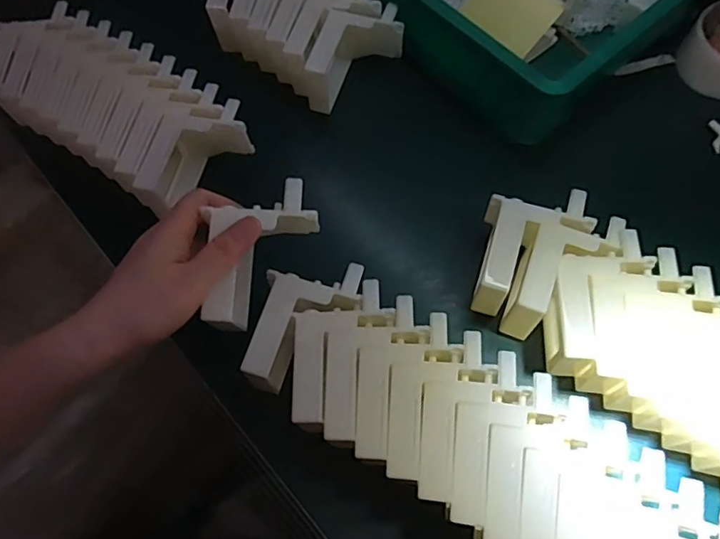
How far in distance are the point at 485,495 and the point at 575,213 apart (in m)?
0.21

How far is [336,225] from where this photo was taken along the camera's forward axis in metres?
0.68

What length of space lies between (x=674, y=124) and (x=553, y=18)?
16.0cm

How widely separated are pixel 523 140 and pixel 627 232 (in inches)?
4.96

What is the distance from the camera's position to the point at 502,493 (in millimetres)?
336

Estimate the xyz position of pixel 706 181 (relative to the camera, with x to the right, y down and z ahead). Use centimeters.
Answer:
(32.3, -8.2, 51.6)

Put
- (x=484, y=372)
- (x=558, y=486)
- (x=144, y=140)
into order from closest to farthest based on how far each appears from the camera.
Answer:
(x=558, y=486) < (x=484, y=372) < (x=144, y=140)

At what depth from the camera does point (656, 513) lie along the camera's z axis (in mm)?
344

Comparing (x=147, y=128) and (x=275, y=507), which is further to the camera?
(x=147, y=128)

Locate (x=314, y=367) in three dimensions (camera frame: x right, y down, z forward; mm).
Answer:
(-31, 67, 367)

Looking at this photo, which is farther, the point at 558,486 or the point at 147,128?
the point at 147,128

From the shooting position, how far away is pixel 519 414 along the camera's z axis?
1.165 ft

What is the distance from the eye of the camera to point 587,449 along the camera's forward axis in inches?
13.92

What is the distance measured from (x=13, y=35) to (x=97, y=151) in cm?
16.3

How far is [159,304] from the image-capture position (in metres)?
0.32

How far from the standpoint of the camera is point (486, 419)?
354mm

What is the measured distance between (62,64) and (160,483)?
2.074 ft

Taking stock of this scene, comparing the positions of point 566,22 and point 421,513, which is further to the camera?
point 566,22

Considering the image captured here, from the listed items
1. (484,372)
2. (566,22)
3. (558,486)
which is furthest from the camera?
(566,22)

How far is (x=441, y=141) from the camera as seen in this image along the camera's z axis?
0.61 meters

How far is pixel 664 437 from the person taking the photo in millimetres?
400

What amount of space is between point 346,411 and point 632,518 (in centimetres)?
18.6

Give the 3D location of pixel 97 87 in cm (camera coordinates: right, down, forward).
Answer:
(-23.0, -15.9, 47.1)
